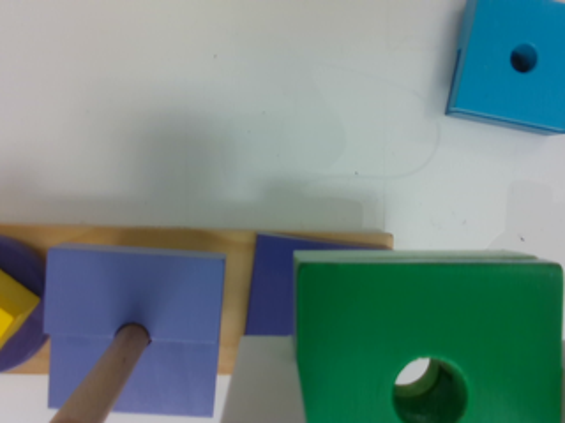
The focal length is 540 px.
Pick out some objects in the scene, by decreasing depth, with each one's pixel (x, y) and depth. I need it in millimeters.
1. blue block: [511, 59], 325 mm
2. purple block: [271, 302], 299 mm
3. purple block: [18, 259], 288 mm
4. yellow block: [18, 302], 271 mm
5. purple block: [168, 378], 252 mm
6. blue block: [92, 291], 240 mm

